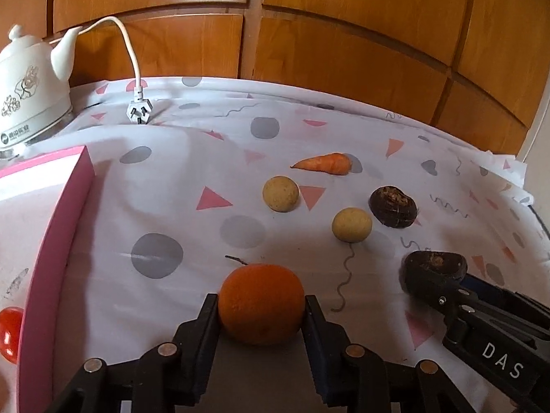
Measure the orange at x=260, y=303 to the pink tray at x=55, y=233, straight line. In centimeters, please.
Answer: 11.9
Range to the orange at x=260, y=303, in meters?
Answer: 0.098
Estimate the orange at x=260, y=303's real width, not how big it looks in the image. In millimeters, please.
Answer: 37
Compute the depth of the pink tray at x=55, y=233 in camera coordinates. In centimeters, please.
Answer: 10.9
